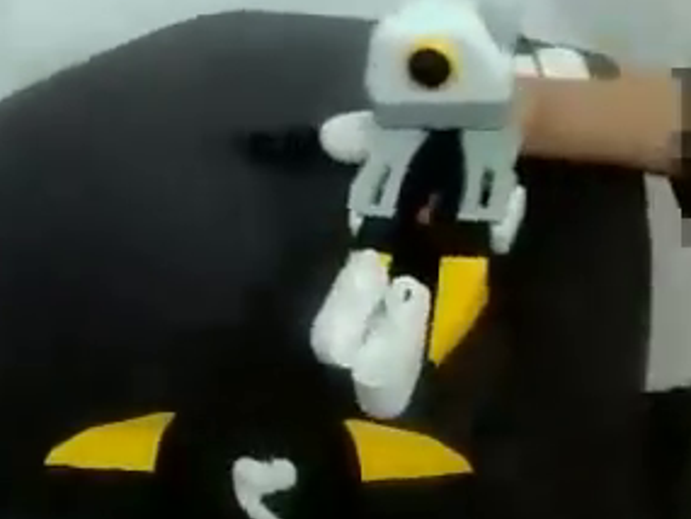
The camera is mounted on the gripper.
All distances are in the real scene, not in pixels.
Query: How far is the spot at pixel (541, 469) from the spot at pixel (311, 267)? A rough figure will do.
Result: Estimated: 16 centimetres.
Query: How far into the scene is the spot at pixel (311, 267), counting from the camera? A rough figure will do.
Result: Roughly 28 centimetres.
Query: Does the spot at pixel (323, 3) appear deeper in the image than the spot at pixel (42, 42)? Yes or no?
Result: yes
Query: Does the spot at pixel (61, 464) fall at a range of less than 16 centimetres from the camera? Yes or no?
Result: yes
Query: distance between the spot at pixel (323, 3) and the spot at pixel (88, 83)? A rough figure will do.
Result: Straight line: 43 centimetres.
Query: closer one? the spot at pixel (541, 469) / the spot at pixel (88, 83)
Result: The spot at pixel (541, 469), it seems.
